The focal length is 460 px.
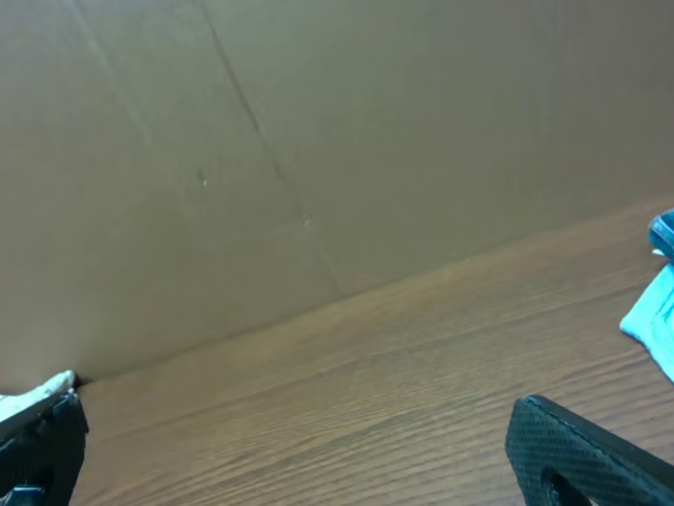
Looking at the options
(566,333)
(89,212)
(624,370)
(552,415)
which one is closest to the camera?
(552,415)

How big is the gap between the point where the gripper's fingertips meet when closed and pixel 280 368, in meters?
0.491

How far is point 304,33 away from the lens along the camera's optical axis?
52.5 centimetres

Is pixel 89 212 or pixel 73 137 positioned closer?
pixel 73 137

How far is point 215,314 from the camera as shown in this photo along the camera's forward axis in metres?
0.691

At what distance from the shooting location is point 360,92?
551 mm

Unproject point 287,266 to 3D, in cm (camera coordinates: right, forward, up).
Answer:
(-7.3, 65.2, -1.9)

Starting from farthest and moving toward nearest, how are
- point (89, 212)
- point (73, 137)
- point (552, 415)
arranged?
1. point (89, 212)
2. point (73, 137)
3. point (552, 415)

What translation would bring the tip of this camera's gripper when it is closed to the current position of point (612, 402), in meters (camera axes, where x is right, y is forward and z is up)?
(0.212, 0.260, -0.076)

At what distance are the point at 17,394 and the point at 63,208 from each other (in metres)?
0.414

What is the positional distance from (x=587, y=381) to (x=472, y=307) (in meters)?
0.161

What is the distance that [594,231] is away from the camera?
1.863 feet

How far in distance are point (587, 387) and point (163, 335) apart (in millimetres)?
585

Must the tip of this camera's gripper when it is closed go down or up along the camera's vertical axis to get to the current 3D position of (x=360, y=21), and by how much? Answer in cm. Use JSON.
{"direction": "up", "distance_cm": 29.7}

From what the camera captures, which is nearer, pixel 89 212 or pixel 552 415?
pixel 552 415

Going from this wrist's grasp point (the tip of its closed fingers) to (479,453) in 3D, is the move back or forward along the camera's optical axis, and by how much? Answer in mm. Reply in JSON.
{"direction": "forward", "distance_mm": 264}

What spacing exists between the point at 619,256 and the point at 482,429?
261 mm

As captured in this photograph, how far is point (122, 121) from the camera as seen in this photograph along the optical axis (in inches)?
22.47

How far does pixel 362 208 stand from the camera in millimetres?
613

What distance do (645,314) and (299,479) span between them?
1.073 feet

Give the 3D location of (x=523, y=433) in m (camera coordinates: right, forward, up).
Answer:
(0.037, 0.094, -0.036)

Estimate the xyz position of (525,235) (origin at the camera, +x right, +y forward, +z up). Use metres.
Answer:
(0.245, 0.619, 0.023)

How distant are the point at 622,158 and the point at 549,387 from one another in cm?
33.8

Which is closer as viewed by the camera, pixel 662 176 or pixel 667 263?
pixel 667 263

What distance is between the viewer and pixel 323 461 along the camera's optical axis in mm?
409

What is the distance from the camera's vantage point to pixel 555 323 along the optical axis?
1.487 feet

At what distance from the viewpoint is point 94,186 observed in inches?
24.03
